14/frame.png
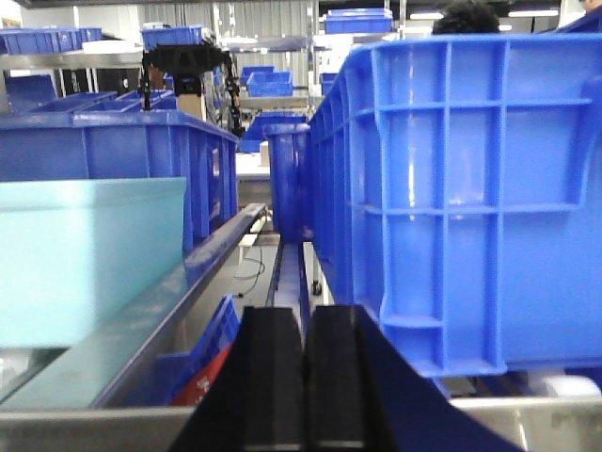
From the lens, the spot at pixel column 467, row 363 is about 0.26 m away.
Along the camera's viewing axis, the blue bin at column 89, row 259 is 0.29 m out.
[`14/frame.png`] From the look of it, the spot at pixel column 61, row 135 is 0.51 m from the camera.
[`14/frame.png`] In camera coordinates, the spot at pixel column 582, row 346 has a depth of 0.26 m.
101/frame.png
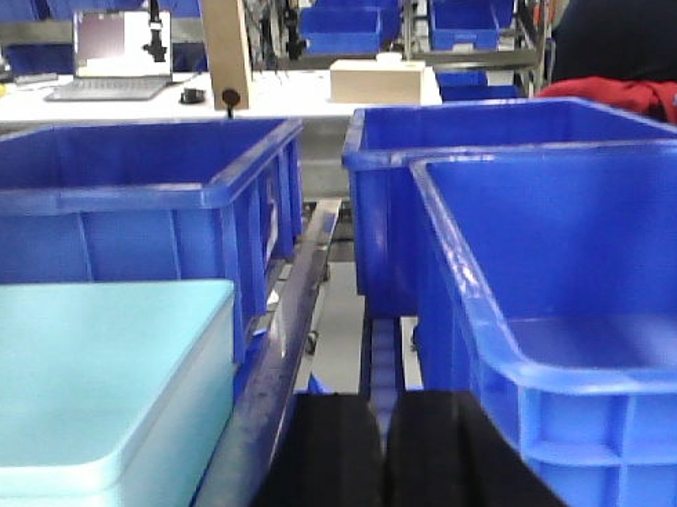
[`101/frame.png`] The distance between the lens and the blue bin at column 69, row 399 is 0.48 m.
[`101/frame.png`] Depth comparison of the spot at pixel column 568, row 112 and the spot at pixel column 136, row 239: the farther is the spot at pixel column 568, row 112.
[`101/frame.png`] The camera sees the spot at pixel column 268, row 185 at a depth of 0.71 m.
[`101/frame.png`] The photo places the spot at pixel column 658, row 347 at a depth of 0.57 m.
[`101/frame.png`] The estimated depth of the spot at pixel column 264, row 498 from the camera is 0.09 m.
